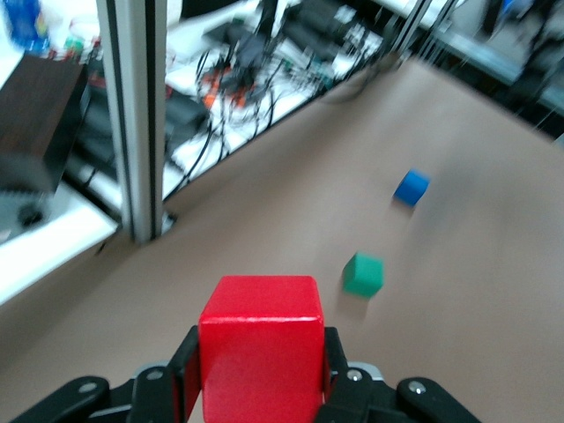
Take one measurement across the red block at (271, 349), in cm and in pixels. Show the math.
True size ≈ 4.7 cm
Endpoints: (200, 349), (322, 349)
Apparent size = 322 - 200 = 122 px
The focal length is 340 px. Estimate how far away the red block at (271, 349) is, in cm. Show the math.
Depth = focal length * true size / apparent size = 340 * 4.7 / 122 = 13.1 cm
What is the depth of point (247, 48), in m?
0.900
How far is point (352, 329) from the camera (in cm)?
53.6
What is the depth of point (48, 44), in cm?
74.1
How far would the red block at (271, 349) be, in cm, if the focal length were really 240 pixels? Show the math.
Depth = focal length * true size / apparent size = 240 * 4.7 / 122 = 9.2 cm
